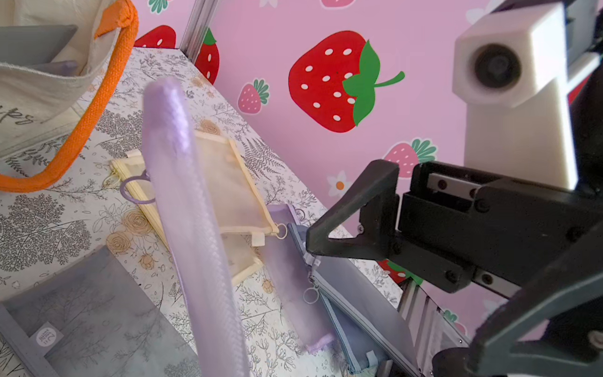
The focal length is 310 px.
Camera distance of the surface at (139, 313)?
~11.7 in.
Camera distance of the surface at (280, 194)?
~23.6 in.
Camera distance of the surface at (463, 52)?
~6.3 in.
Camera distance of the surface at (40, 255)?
~10.8 in.
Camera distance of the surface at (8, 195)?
~11.4 in.
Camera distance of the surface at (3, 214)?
~10.8 in.
